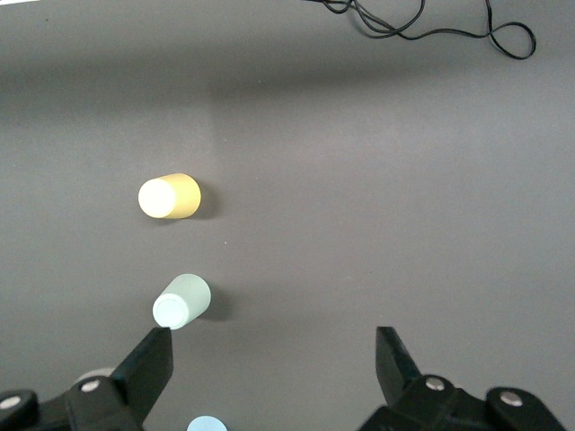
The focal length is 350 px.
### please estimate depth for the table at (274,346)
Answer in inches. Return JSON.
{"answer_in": 23.9}

